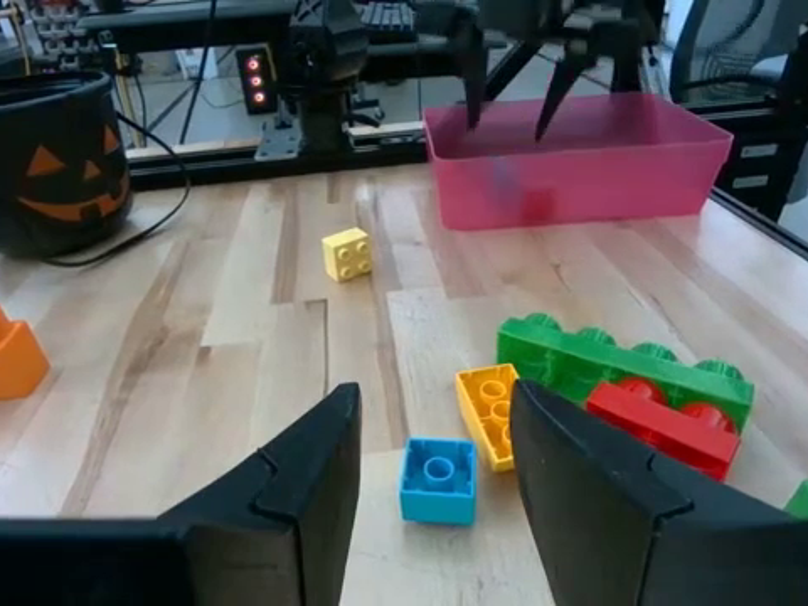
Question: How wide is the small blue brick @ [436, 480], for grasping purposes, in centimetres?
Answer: Maybe 3.3 cm.

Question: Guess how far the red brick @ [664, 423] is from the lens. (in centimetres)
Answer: It's about 24.0 cm away.

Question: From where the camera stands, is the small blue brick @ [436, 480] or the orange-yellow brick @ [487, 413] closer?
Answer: The small blue brick, by the look of it.

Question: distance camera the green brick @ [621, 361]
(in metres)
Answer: That's 0.276 m.

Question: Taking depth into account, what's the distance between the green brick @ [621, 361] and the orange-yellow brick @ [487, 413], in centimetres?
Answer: About 7.5 cm.

